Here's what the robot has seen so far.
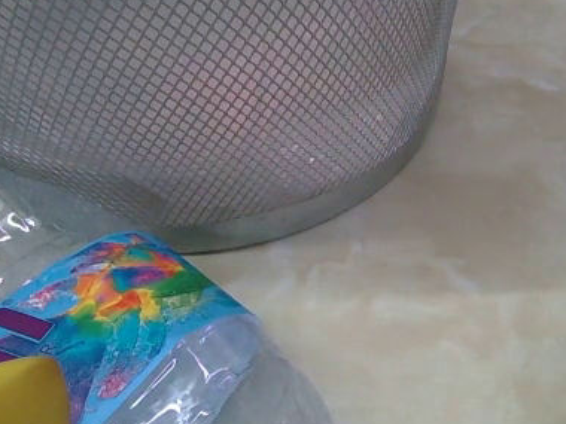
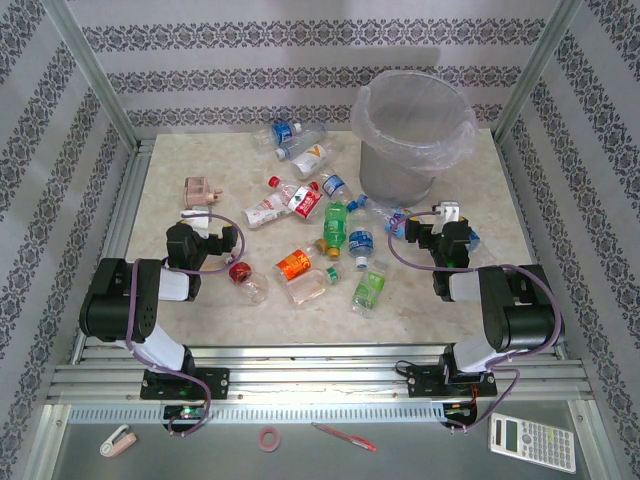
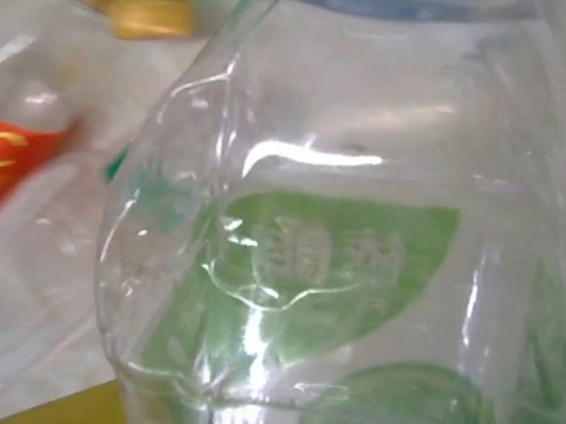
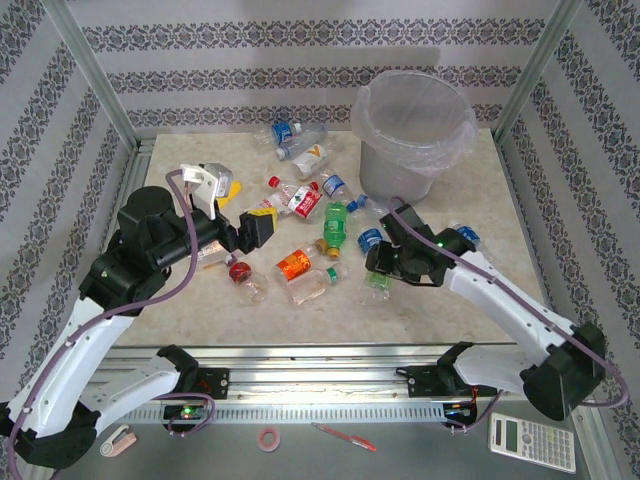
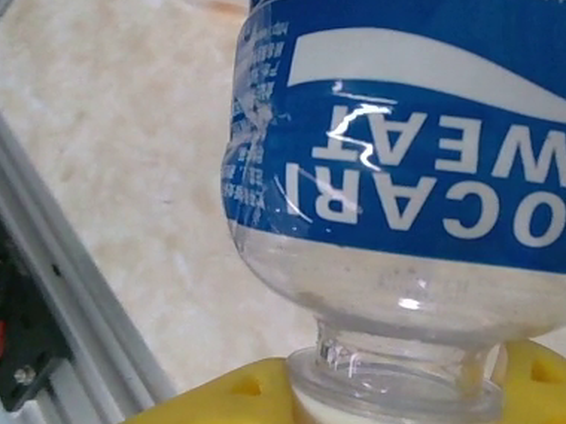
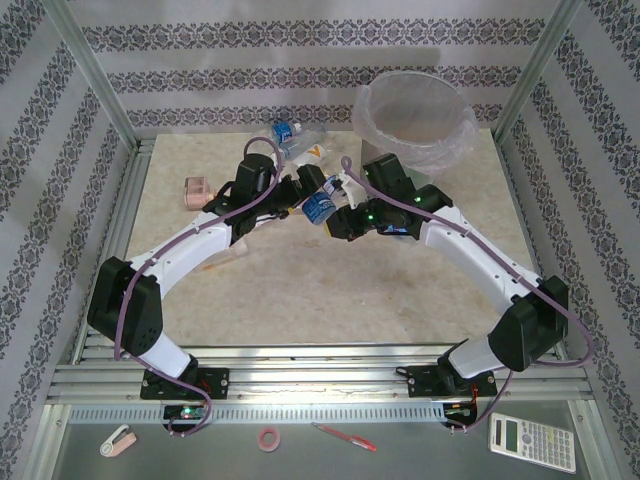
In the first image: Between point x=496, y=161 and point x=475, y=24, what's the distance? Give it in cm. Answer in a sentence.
Measured in 3D, the distance from point x=496, y=161 to point x=475, y=24 is 10.3 centimeters.
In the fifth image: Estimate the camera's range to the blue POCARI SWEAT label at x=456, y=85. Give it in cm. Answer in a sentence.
Seen from the camera, the blue POCARI SWEAT label at x=456, y=85 lies at a depth of 6.5 centimeters.
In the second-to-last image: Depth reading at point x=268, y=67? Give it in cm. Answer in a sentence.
The range from the camera to point x=268, y=67 is 7.9 centimeters.
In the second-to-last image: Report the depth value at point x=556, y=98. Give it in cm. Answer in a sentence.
Point x=556, y=98 appears at a camera distance of 6.6 centimeters.
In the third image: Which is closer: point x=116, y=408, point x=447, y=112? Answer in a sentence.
Point x=116, y=408 and point x=447, y=112 differ in depth, and the closer of them is point x=116, y=408.
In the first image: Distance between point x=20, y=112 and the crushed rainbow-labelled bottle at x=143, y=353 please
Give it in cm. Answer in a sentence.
The real-world distance between point x=20, y=112 and the crushed rainbow-labelled bottle at x=143, y=353 is approximately 9.0 centimeters.
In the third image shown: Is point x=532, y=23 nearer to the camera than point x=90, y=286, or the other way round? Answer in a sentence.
For point x=90, y=286 versus point x=532, y=23, closer to the camera is point x=532, y=23.
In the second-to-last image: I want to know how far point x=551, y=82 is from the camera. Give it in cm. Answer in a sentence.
The camera is separated from point x=551, y=82 by 6.5 centimeters.
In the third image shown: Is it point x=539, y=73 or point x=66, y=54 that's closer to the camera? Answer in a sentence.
Comparing point x=539, y=73 with point x=66, y=54, the nearer to the camera is point x=539, y=73.
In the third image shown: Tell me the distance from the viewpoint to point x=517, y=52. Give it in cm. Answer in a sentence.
The estimated depth of point x=517, y=52 from the camera is 20.1 centimeters.
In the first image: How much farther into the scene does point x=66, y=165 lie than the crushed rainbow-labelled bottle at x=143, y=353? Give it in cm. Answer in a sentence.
The distance from the camera to point x=66, y=165 minus the distance to the crushed rainbow-labelled bottle at x=143, y=353 comes out to 5.9 centimeters.
